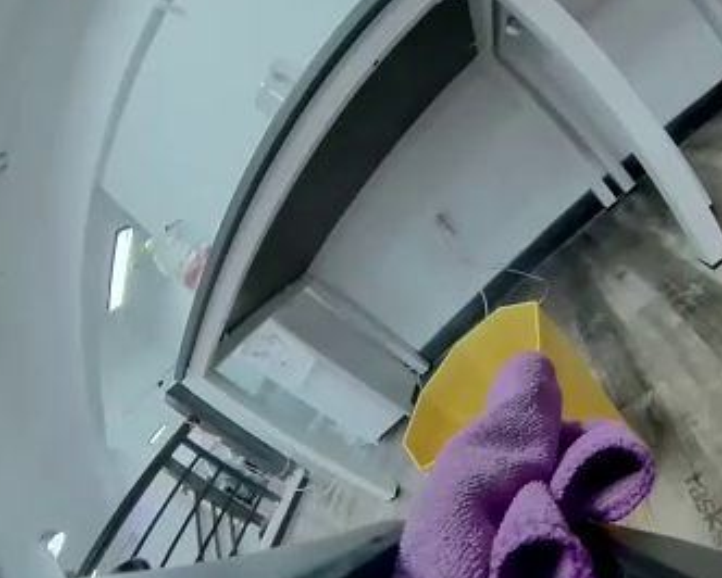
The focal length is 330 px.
Query: How far apart are the spot at pixel [275, 485] and the spot at pixel [320, 298] in real space, point to point?
A. 343.2 cm
B. 90.7 cm
C. 176.4 cm
Result: C
Query: depth from camera for the spot at pixel [694, 303]
A. 116.9 cm
B. 38.2 cm
C. 66.8 cm
Result: B
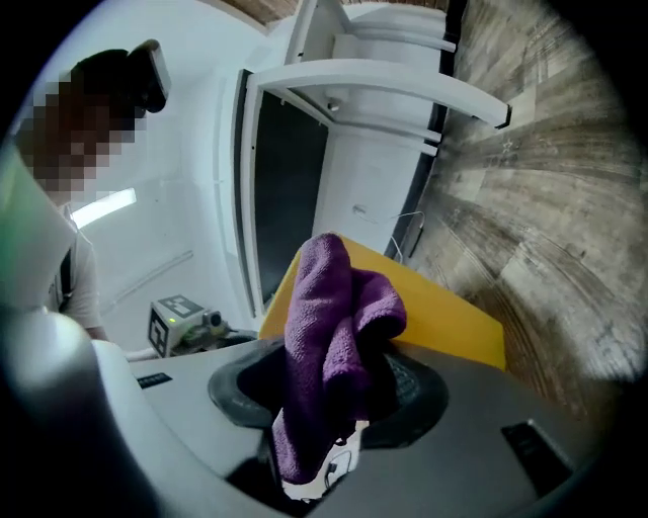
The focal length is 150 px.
Query: How far apart are the spot at pixel [267, 185] and the spot at pixel [205, 274] in real space, point to point?
A. 309.6 cm
B. 151.0 cm
C. 35.9 cm
D. 73.6 cm
Result: A
Query: depth from camera for the spot at pixel [405, 189]
A. 27.8 cm
B. 91.2 cm
C. 50.4 cm
D. 165.1 cm
Result: B
